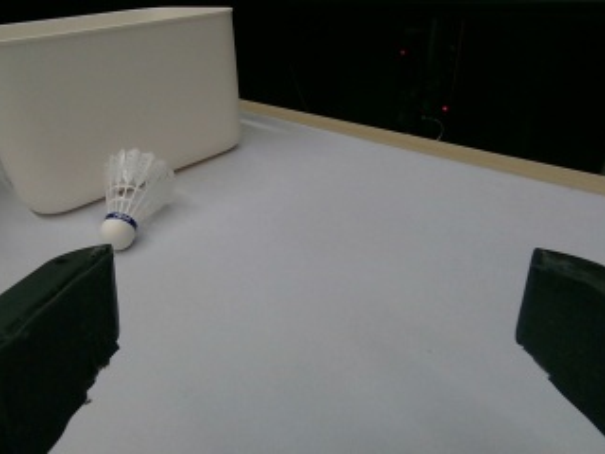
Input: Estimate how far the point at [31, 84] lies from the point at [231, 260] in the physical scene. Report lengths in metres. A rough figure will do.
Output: 0.21m.
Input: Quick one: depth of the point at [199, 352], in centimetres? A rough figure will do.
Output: 22cm.
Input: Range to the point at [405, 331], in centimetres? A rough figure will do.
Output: 23cm.
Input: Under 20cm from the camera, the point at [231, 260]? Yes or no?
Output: No.
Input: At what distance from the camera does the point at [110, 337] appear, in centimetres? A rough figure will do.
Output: 8cm.
